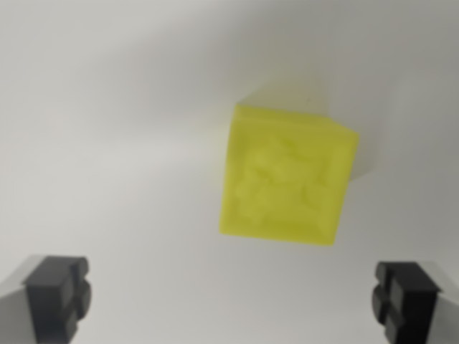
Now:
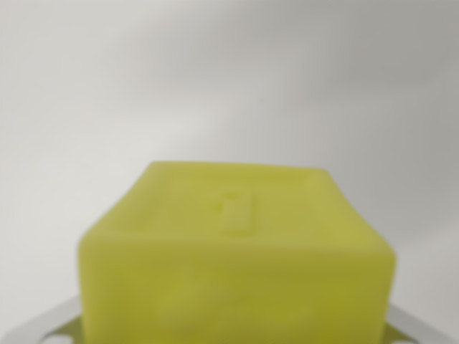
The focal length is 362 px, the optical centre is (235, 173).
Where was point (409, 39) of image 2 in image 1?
out of view
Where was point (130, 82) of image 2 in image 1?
[153, 64]
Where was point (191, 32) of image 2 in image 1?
[236, 10]
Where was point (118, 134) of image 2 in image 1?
[132, 125]
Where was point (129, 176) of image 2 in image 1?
[139, 177]
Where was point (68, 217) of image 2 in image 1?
[60, 219]
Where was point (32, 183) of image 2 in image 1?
[20, 174]
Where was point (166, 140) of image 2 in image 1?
[188, 138]
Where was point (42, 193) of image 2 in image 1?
[31, 188]
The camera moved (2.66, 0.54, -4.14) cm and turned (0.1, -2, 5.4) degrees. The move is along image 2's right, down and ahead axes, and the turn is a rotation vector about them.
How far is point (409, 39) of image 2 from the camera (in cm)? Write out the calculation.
In image 1: out of view, so can't triangulate
Depth ~ 22.8 cm
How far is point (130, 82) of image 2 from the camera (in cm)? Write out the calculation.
In image 1: (153, 64)
Lens distortion: small
Corrected for the turn = (153, 64) rotated by (-0.1, 2, -5.4) degrees = (156, 73)
Disparity in x = 156 - 130 = 26 px
Pixels from centre = 156 - 235 = -79 px
Depth = (focal length * move right - pixels from centre * move ahead) / disparity = (362 * 2.66 - (-79) * (-4.14)) / 26 = (962.92 - 327.06) / 26 = 635.86 / 26 = 24.5 cm
